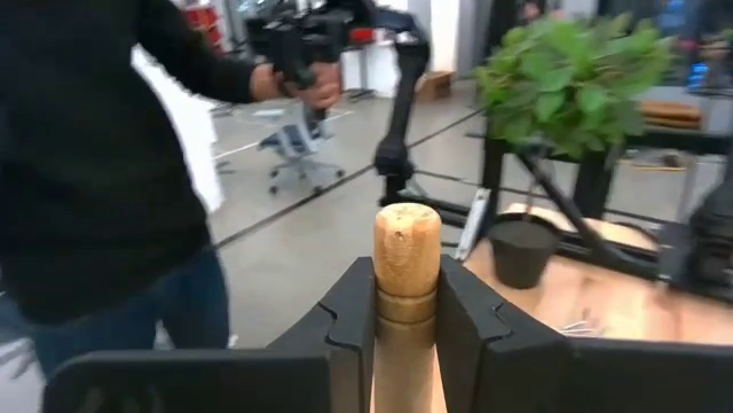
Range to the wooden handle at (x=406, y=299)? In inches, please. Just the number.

3.4

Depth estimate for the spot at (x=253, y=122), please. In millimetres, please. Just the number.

5161

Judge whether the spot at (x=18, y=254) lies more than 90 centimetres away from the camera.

No

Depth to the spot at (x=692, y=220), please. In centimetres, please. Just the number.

58.4

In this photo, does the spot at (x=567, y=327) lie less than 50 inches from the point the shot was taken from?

Yes

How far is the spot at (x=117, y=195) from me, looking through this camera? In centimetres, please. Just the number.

54.4

